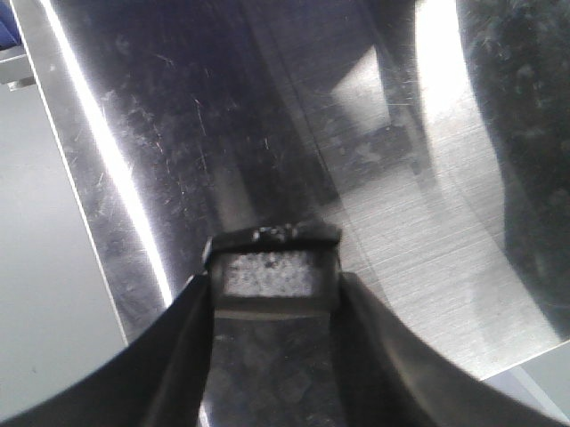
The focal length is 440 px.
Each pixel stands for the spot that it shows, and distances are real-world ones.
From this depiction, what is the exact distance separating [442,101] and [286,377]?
0.21 meters

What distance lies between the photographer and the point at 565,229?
0.983 feet

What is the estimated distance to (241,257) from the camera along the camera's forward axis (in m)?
0.11

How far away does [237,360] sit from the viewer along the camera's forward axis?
0.28 m

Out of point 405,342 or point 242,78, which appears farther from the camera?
point 242,78

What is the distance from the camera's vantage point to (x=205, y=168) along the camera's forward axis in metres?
0.29

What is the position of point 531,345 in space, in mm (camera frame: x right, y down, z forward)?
(167, 98, 289)

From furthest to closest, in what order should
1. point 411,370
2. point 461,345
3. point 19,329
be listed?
point 19,329 → point 461,345 → point 411,370

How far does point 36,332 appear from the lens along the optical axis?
0.99m

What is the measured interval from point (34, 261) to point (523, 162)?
3.346ft

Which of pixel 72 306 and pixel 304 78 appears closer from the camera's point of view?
pixel 304 78

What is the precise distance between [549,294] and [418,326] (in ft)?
0.30

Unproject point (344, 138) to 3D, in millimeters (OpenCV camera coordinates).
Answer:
(48, -39, 302)

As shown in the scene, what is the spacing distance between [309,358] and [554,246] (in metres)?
0.18

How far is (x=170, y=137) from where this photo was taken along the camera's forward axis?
0.972 ft

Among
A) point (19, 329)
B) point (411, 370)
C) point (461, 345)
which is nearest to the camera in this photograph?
point (411, 370)

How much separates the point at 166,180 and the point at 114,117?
55 mm

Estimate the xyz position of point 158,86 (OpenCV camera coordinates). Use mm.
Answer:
(-78, -73, 300)

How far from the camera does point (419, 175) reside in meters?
0.30

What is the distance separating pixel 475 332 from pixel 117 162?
259 mm

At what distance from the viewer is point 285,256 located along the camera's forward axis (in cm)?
10.4

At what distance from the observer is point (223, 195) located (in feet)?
0.96
